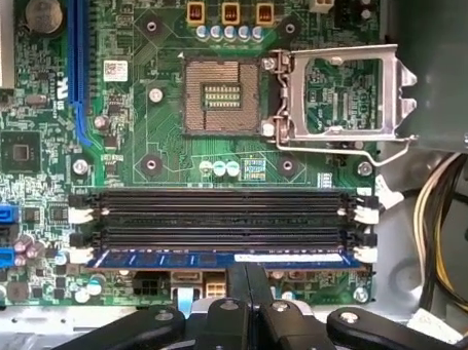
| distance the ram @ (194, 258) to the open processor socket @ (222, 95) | 87 millimetres |
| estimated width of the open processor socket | 39 millimetres |
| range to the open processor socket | 221 millimetres |
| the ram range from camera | 207 millimetres |
